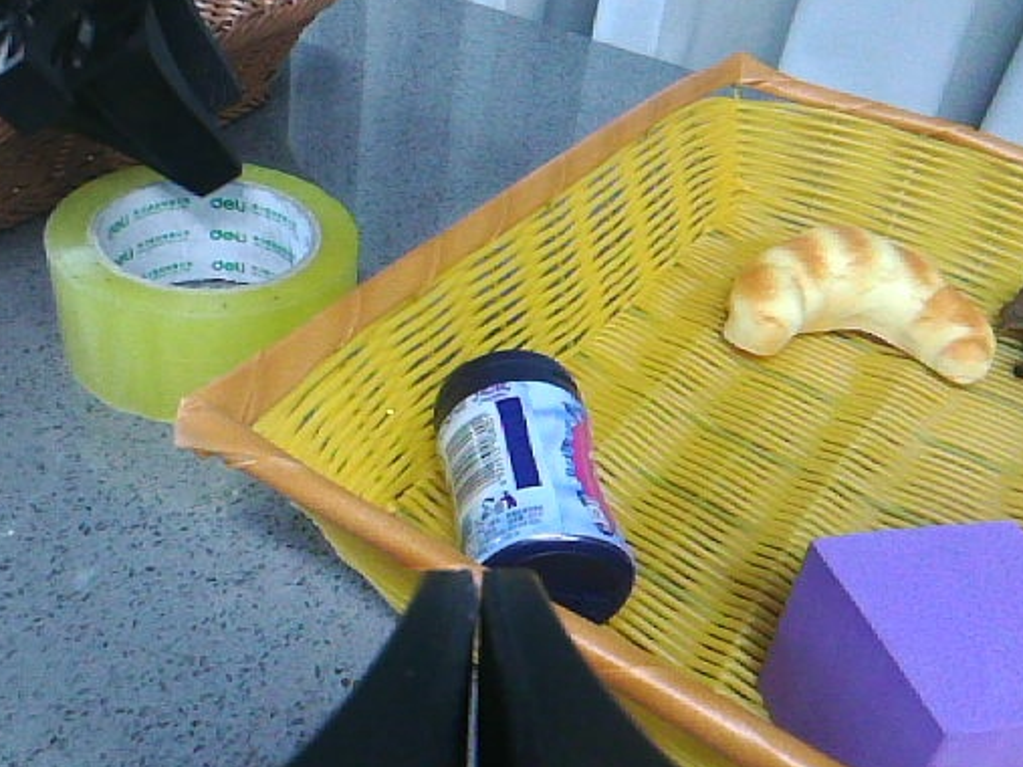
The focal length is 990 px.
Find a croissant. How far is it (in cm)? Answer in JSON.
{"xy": [840, 277], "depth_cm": 41.8}
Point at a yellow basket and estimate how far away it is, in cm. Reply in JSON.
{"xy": [598, 263], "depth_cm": 40.6}
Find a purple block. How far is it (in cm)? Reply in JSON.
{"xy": [939, 656], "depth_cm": 22.9}
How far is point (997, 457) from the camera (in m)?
0.387
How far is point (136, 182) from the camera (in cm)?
38.5
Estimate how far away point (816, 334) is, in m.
0.435
